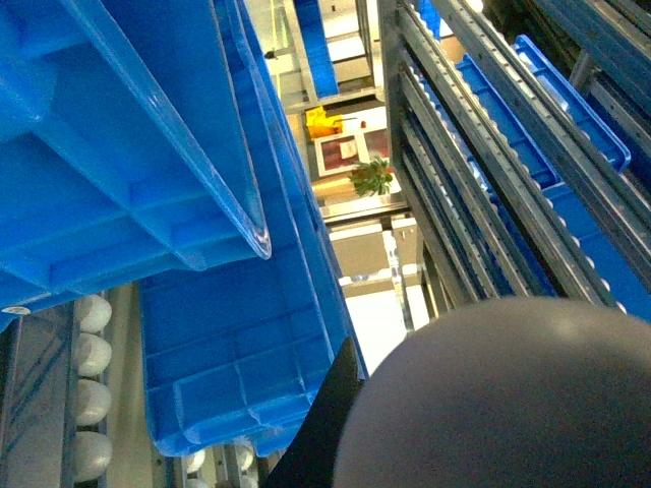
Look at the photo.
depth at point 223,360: 33 centimetres
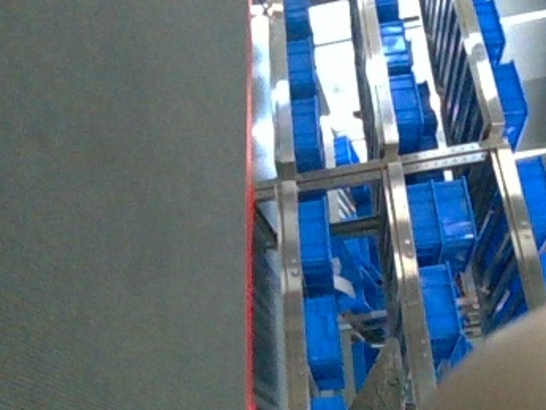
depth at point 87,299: 37 centimetres
